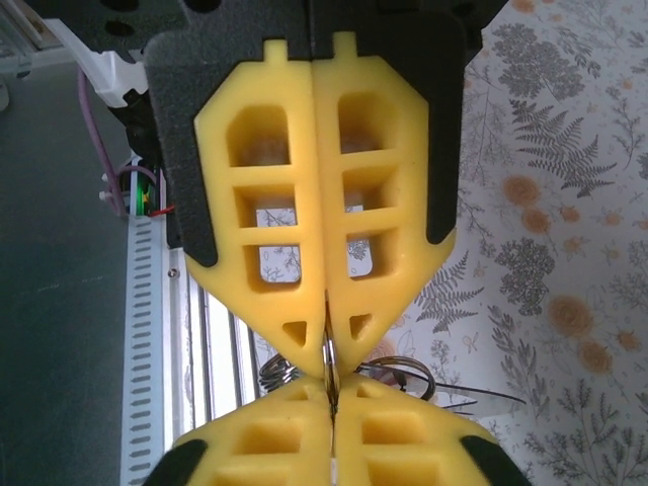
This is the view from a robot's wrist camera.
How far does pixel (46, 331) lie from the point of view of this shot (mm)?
I'd say 412 mm.

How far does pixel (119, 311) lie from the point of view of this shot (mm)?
I'd say 417 mm.

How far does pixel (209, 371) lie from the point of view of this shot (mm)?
I'd say 384 mm.

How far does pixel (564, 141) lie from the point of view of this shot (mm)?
I'd say 473 mm.

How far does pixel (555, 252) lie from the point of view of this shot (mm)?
I'd say 413 mm.

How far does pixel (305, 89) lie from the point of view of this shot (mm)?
I'd say 65 mm.

